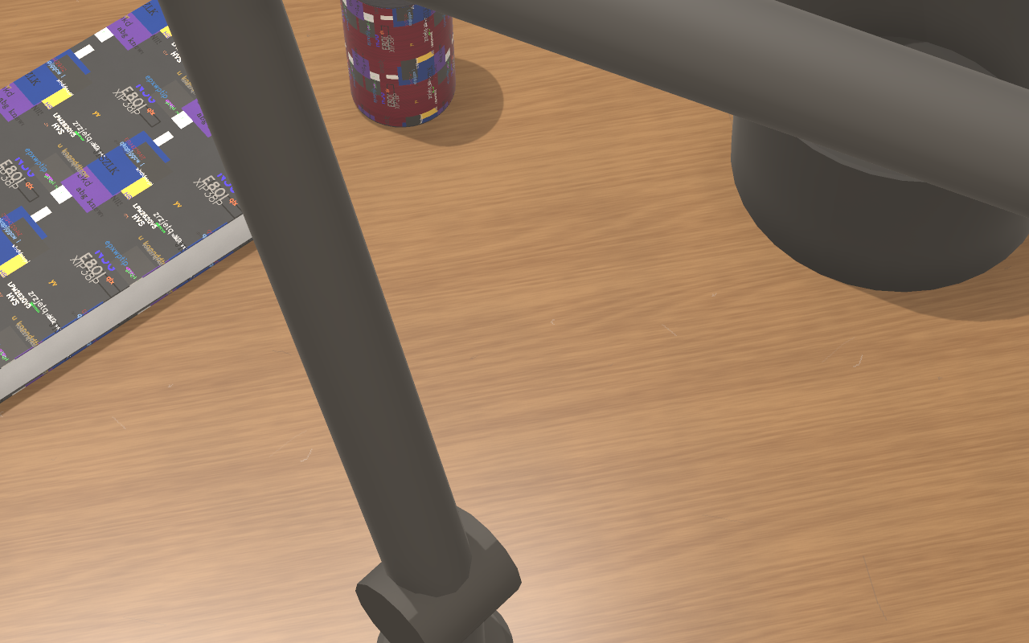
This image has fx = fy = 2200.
How far off is the spot at pixel (x=34, y=557) from whoever took this picture?
Answer:
Around 121 cm.
The spot at pixel (x=179, y=188) is how far from the camera?
Answer:
The spot at pixel (x=179, y=188) sits about 130 cm away.
the depth at the spot at pixel (x=925, y=49)?
Answer:
The depth is 139 cm.
Would the spot at pixel (x=16, y=194) be more than 300 cm from the camera in this shot? Write 1 for yes and 0 for no.
Answer:
0
Could you estimate how far the spot at pixel (x=741, y=497) is from the camera?
Answer:
I'd say 123 cm.
What is the depth value of the spot at pixel (x=416, y=48)?
Answer:
I'd estimate 130 cm.
